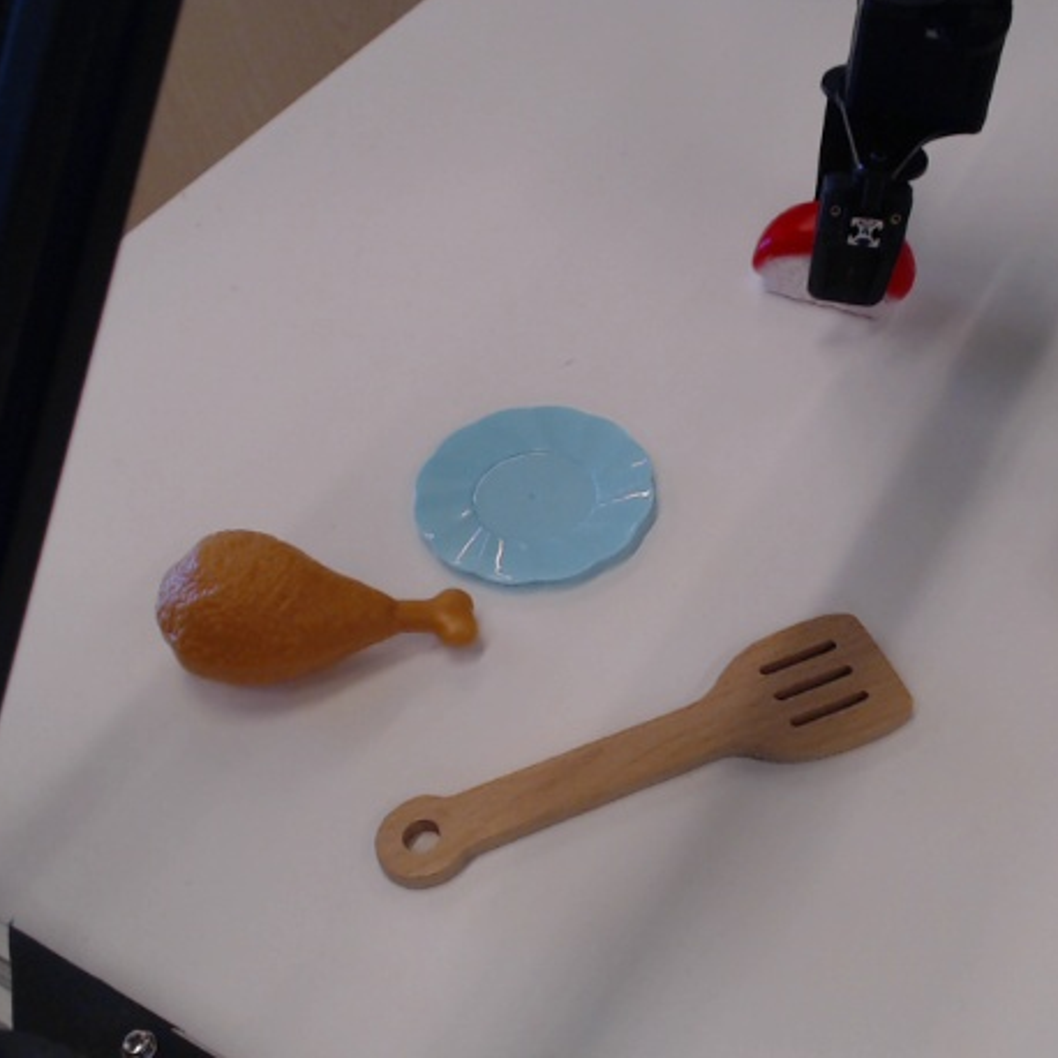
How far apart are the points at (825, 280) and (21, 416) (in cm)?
35.5
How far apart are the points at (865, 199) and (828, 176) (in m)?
0.080
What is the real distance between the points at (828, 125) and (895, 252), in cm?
6.9
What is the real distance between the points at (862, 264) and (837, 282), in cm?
1.1
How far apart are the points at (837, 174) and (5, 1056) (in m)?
0.408
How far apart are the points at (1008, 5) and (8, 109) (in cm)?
36.1
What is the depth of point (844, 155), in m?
0.535
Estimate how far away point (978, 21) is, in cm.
44.9
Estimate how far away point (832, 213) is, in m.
0.478
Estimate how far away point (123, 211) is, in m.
0.179
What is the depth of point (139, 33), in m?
0.170
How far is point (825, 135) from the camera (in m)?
0.528
